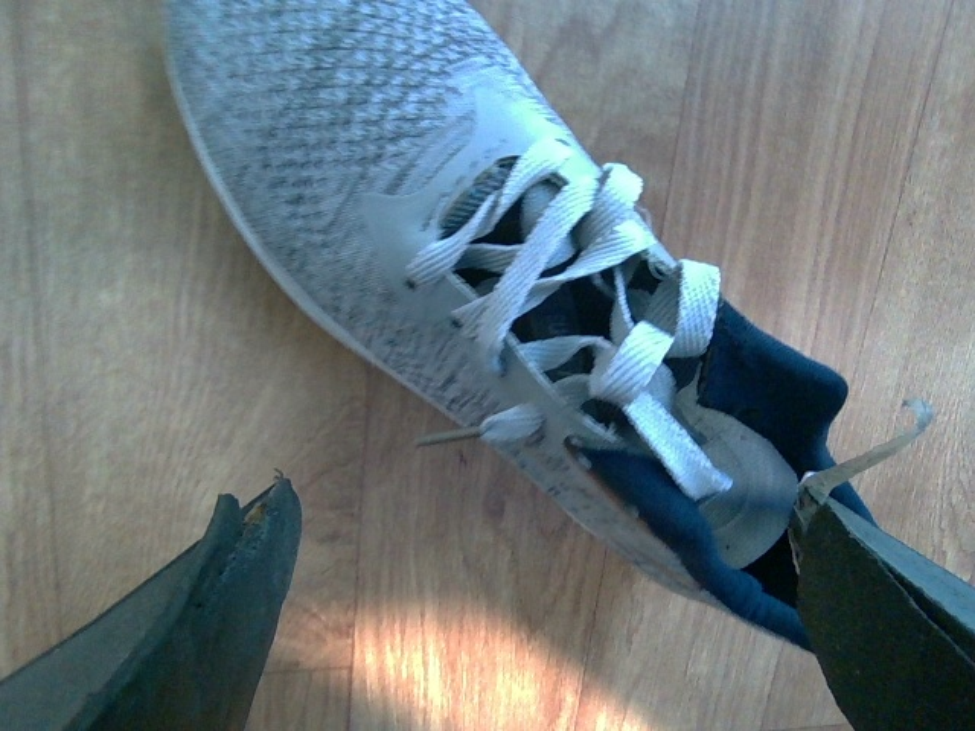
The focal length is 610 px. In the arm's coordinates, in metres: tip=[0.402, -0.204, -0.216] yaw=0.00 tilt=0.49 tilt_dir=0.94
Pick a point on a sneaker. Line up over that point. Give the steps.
Sneaker: pixel (390, 163)
Where the gripper would land: (436, 415)
Offset right in the image ~ -0.016 m
Offset up in the image ~ 0.063 m
Image right, in the arm's axes = (cos(yaw), sin(yaw)) = (cos(0.00), sin(0.00)) = (1.000, 0.000)
Image up, in the arm's axes = (-sin(yaw), cos(yaw)) = (0.000, 1.000)
Move = offset right * image right + offset up * image up = -0.016 * (1.000, 0.000) + 0.063 * (0.000, 1.000) = (-0.016, 0.063) m
New position = tip + move = (0.402, -0.204) + (-0.016, 0.063) = (0.386, -0.141) m
Length of the move = sqrt((-0.016)**2 + 0.063**2) = 0.065 m
Already lined up (within 0.02 m)? 0.065 >= 0.02, so no
